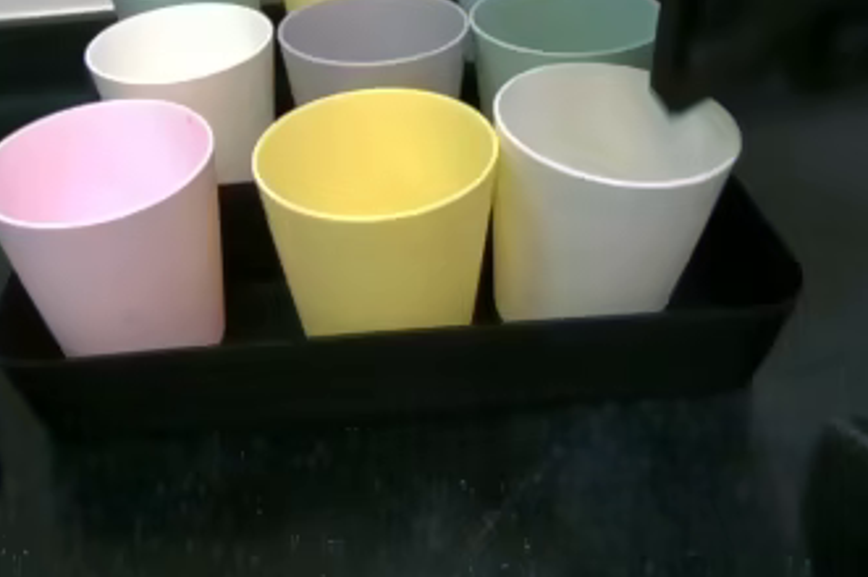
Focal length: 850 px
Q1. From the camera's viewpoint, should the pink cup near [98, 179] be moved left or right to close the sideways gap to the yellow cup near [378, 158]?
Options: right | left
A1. right

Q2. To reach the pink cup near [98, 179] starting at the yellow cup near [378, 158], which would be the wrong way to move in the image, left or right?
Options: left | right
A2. right

